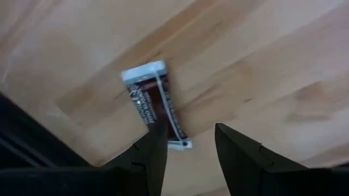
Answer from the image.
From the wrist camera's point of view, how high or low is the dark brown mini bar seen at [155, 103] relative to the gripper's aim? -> 0.3 inches up
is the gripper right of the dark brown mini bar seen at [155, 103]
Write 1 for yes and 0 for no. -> 1
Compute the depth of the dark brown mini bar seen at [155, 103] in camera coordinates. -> 5.1 inches
